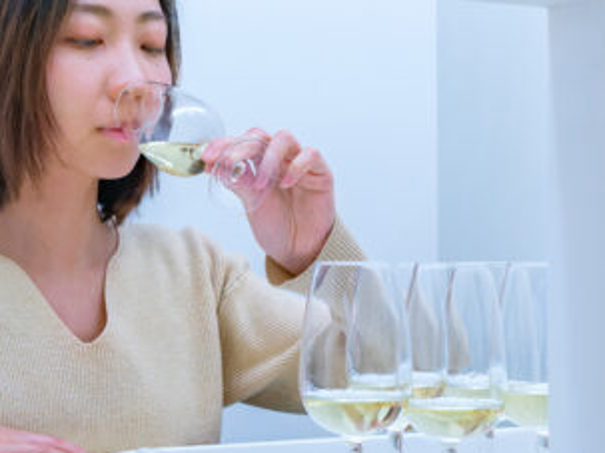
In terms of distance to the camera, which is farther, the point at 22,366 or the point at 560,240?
the point at 22,366

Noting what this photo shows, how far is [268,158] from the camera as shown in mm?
2601

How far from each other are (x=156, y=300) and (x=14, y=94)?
21.8 inches

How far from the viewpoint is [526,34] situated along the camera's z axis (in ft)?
11.1

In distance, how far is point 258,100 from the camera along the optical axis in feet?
11.8

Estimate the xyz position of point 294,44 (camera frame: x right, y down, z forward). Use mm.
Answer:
(-18, -449, 3641)

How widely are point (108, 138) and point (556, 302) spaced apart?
224 cm

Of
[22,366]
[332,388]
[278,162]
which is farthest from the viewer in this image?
[22,366]

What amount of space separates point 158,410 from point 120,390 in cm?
10

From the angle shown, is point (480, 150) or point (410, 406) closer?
point (410, 406)

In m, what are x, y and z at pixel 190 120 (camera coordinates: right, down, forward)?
(-0.15, -0.15, 2.03)

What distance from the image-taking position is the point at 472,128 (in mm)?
3667

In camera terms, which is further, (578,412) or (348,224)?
(348,224)

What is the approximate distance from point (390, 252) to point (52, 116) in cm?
91

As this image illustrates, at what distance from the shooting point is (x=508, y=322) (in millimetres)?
1159

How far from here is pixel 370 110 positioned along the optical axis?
12.2 ft

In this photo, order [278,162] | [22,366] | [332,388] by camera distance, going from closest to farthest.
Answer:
1. [332,388]
2. [278,162]
3. [22,366]

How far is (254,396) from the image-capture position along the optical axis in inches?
141

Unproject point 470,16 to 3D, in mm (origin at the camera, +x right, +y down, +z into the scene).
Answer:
(429, -535, 3733)

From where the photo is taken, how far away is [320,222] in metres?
3.33

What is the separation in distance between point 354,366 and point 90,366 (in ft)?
7.08

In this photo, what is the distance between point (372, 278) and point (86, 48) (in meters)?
2.36

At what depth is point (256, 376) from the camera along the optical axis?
3.42 metres
